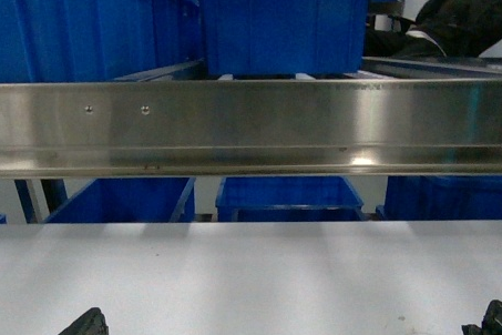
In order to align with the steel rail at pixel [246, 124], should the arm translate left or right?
left
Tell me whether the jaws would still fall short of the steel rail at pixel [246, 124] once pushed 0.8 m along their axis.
No.
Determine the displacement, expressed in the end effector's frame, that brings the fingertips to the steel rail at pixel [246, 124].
Left 0.015 m, down 0.077 m and forward 0.373 m.
